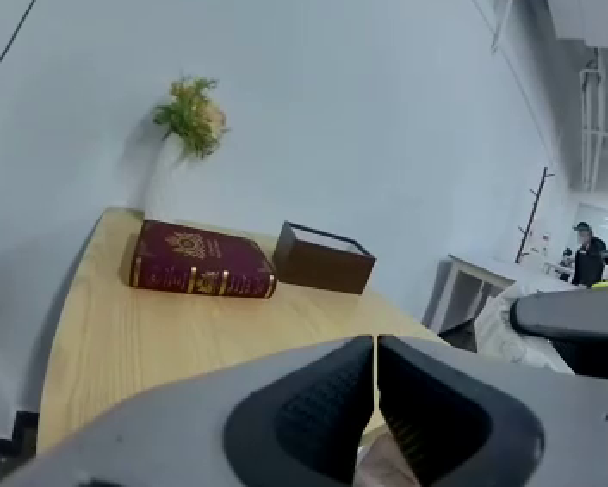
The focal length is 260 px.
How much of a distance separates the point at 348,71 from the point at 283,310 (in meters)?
0.74

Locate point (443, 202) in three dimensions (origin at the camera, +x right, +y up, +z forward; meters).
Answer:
(0.721, 0.209, 1.209)

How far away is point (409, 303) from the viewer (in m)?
1.34

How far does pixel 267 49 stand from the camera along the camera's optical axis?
0.60 m

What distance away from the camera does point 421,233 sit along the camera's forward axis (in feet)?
3.91

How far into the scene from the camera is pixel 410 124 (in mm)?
922

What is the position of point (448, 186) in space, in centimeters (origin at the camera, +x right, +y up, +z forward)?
(74.7, 29.1, 118.8)

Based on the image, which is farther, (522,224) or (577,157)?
(577,157)

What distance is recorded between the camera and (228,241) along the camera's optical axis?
526 millimetres

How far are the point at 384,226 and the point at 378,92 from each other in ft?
1.76

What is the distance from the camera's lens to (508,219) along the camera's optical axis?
181.2 centimetres

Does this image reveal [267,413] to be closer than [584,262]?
Yes

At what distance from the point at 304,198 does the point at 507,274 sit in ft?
4.25

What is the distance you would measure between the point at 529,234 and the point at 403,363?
305.0 centimetres

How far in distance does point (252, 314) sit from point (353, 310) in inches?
8.43

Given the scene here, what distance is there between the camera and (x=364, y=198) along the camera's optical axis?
940 millimetres

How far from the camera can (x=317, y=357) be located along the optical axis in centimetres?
8.9

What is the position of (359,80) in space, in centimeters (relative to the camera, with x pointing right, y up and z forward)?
(16.1, 54.4, 74.8)

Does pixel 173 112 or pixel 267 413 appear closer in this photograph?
pixel 267 413

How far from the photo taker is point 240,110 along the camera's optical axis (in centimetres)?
63.9

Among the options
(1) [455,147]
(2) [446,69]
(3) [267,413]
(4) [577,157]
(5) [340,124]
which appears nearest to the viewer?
(3) [267,413]

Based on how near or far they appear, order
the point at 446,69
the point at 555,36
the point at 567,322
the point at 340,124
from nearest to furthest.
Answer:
the point at 567,322 < the point at 340,124 < the point at 446,69 < the point at 555,36

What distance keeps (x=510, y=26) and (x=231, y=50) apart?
1.90 meters
